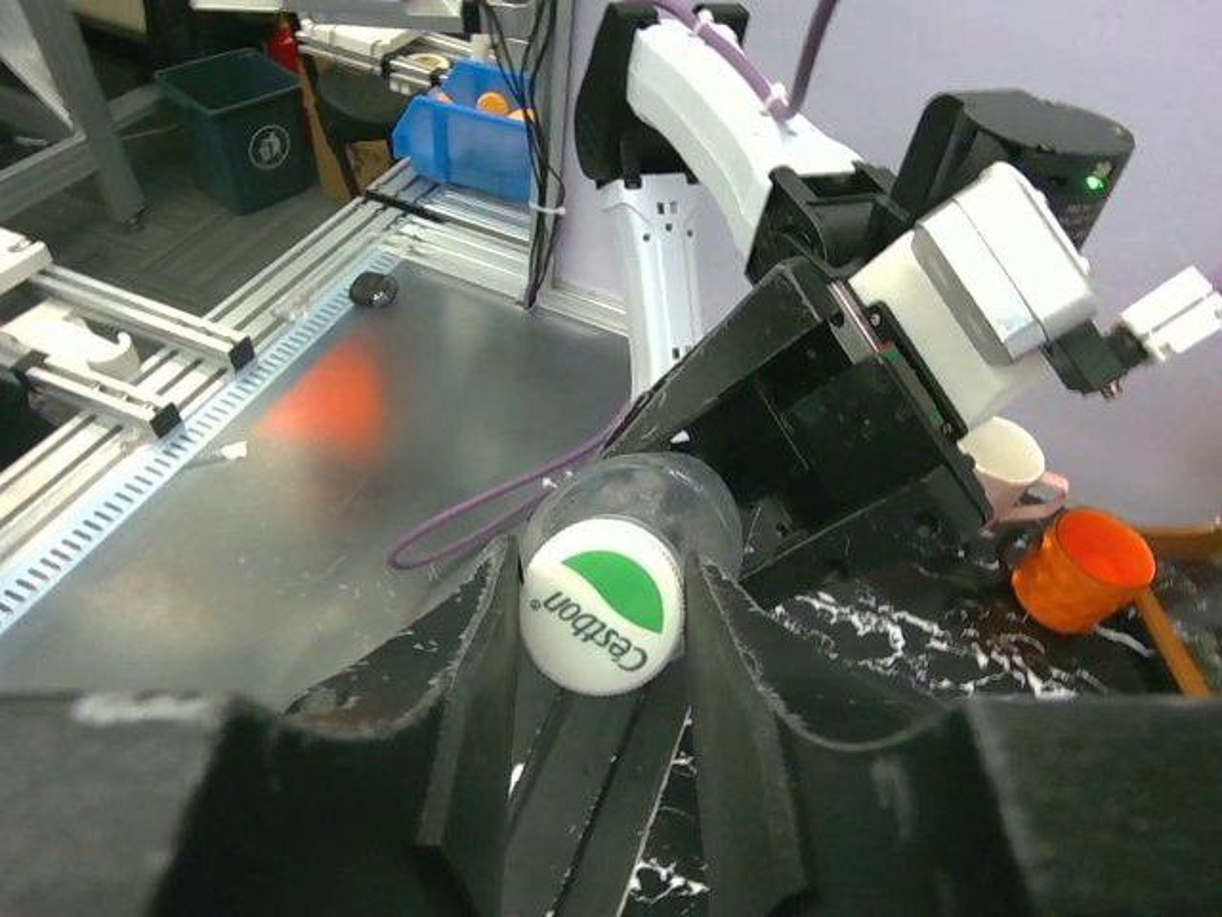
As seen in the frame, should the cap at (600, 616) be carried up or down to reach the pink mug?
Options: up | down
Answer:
up
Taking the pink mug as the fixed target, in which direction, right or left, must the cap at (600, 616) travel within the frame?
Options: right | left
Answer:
right
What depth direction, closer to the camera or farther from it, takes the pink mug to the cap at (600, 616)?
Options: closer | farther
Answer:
closer
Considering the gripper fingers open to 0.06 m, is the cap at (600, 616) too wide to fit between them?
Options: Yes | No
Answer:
No
